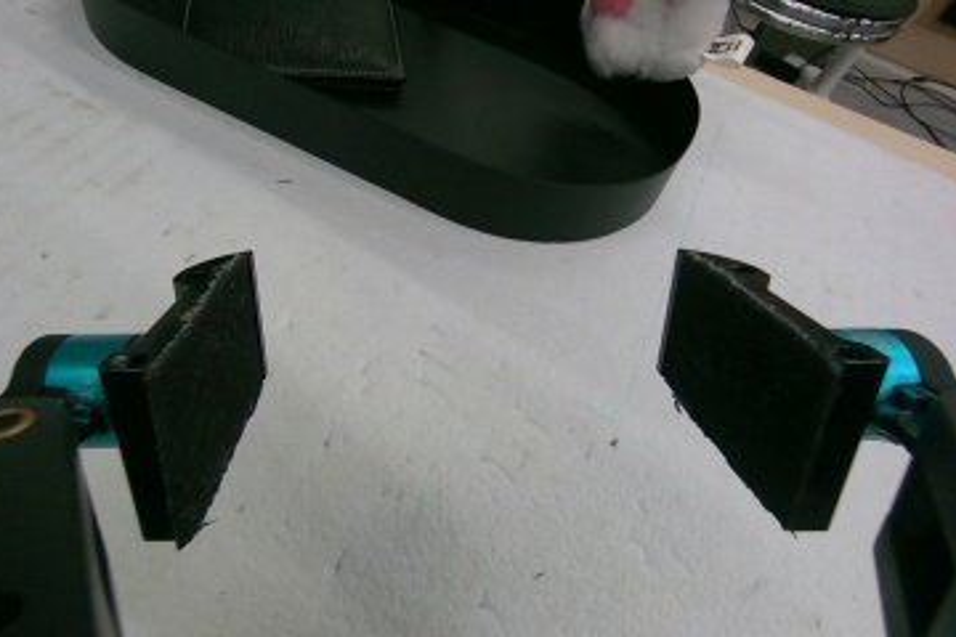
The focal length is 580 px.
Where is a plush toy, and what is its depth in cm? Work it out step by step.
Pixel: (649, 35)
Edge pixels: (585, 41), (710, 41)
Size in pixels = 710 - 585 = 125 px
Actual size ≈ 5.1 cm
Distance from the camera = focal length × actual size / size in pixels = 580 × 5.1 / 125 = 23.7 cm
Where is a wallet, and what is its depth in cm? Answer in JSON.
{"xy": [319, 41], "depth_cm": 25.4}
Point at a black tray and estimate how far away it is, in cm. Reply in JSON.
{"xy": [535, 149], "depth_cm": 25.7}
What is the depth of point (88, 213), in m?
0.197
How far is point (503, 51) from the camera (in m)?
0.302
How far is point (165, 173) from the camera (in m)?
0.214
